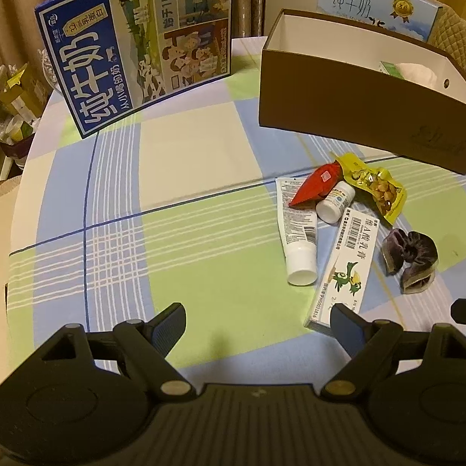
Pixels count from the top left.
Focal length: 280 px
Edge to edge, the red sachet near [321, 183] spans three centimetres.
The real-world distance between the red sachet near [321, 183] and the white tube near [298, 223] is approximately five centimetres.
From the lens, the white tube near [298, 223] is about twenty-eight centimetres away.
